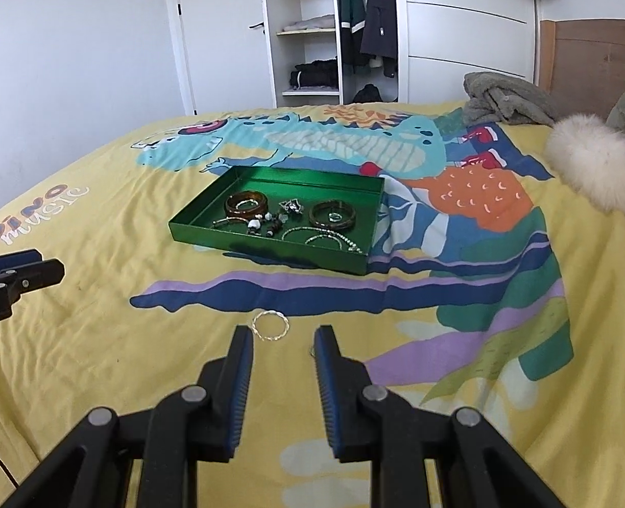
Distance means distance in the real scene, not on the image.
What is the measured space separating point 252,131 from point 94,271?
26.26 inches

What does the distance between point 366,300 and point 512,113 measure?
688mm

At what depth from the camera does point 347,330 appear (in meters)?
0.32

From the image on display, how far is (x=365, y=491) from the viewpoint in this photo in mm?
186

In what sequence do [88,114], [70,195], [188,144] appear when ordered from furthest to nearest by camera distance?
[88,114] > [188,144] > [70,195]

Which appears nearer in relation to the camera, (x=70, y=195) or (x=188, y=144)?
(x=70, y=195)

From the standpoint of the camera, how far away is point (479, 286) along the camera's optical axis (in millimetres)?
338

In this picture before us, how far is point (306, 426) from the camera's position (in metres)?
0.23

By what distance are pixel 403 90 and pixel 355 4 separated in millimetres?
556

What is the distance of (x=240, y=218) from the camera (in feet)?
1.62

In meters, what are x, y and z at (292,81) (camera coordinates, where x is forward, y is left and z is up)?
(1.730, 0.106, 1.068)

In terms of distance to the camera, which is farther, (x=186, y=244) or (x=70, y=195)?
(x=70, y=195)

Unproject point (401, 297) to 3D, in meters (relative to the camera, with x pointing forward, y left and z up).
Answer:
(0.344, -0.101, -0.049)

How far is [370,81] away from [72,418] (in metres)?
2.02

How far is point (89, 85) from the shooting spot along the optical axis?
1.48m

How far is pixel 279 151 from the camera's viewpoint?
727mm

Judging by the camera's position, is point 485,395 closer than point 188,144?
Yes

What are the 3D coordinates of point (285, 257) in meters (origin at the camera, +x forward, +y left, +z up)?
(0.410, 0.035, -0.005)

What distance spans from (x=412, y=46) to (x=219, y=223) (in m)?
1.41

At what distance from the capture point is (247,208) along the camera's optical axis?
1.725 feet

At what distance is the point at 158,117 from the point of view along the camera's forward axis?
2202 millimetres

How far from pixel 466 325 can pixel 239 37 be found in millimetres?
2492

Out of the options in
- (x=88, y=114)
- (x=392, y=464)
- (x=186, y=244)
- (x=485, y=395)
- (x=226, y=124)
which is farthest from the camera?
(x=88, y=114)
